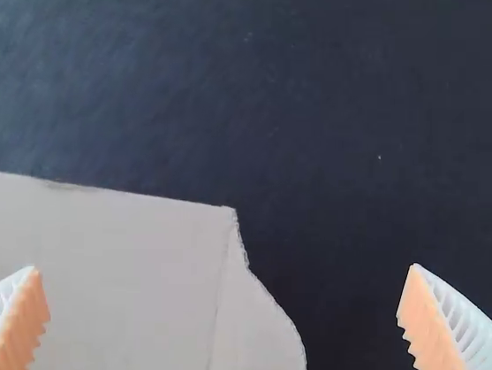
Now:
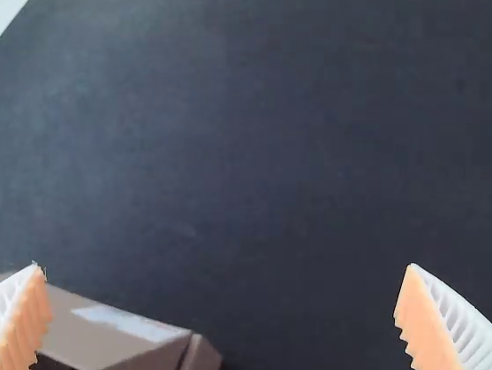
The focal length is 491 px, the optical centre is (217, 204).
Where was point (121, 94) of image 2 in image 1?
[51, 23]
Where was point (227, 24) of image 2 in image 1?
out of view
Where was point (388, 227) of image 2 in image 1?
[461, 246]
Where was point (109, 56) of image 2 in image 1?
out of view
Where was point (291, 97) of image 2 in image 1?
[308, 19]
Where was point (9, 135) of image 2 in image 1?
out of view
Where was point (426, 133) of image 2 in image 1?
out of view
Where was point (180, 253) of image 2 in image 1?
hidden
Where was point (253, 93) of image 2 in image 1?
[248, 11]
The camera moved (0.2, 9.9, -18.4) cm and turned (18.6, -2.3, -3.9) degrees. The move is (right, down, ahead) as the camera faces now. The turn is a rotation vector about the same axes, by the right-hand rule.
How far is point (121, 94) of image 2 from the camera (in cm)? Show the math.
Same point in image 1: (51, 23)
Lens distortion: too large to triangulate
Depth ≈ 57.5 cm
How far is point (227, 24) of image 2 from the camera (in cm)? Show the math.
Same point in image 1: out of view, so can't triangulate
Depth ≈ 60.2 cm
